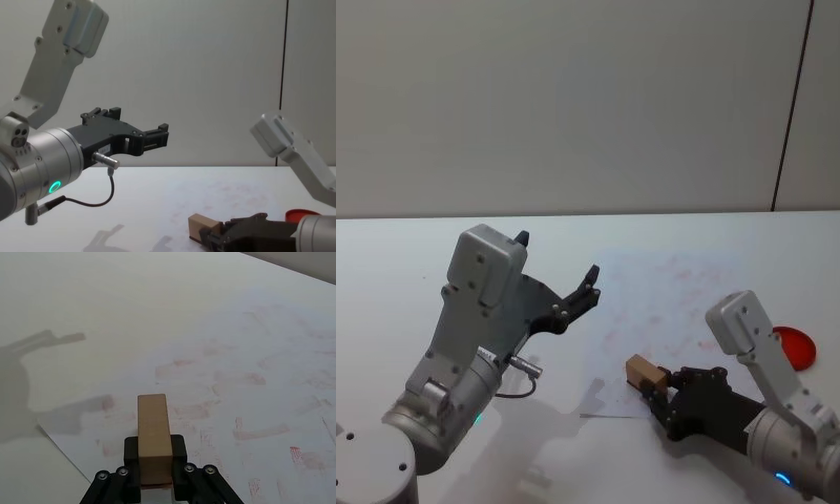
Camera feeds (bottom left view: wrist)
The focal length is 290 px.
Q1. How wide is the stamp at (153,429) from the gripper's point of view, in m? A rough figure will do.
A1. 0.02 m.

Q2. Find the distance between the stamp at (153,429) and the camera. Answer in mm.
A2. 167 mm.

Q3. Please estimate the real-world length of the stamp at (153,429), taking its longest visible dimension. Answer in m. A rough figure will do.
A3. 0.05 m.

